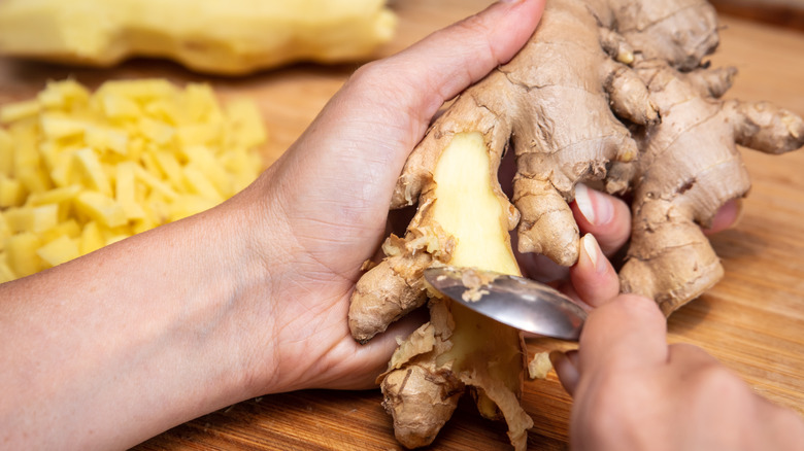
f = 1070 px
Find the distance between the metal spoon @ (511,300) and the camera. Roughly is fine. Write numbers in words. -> thirty centimetres
